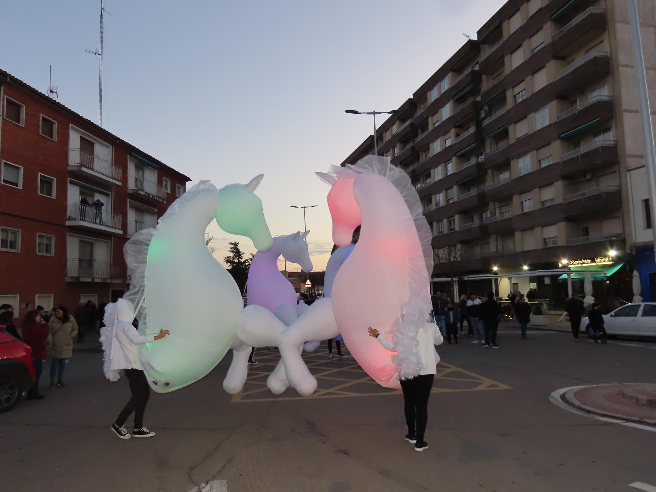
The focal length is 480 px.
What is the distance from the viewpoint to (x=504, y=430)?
5.65 meters

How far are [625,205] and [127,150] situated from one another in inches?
1080

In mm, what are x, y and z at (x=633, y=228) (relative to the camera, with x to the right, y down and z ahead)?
(15374, -894, 24183)

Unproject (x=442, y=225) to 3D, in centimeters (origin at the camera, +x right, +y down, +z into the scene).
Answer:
(1026, -182, 4279)

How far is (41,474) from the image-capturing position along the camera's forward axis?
14.8ft

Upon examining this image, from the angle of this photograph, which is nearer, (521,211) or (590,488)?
(590,488)

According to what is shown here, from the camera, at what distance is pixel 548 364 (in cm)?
1065

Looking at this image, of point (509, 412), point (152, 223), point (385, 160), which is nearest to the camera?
point (385, 160)

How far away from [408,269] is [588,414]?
375 centimetres

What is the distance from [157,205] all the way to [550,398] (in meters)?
28.3

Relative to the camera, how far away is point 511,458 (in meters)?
4.69

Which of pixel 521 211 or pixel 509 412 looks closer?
pixel 509 412

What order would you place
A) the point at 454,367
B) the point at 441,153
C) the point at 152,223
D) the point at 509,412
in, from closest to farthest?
the point at 509,412 → the point at 454,367 → the point at 152,223 → the point at 441,153

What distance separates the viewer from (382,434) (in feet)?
18.2

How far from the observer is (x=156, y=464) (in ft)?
15.5

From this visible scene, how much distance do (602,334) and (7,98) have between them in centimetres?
2316

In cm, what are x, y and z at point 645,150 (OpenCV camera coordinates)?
(458, -138, 695)

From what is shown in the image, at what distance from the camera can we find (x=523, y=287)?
3229 centimetres

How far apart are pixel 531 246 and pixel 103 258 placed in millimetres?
25940

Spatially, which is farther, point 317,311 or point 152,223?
point 152,223

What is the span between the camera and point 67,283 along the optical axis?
72.5ft

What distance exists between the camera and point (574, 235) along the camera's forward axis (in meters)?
28.2

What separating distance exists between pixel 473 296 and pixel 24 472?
15647 millimetres
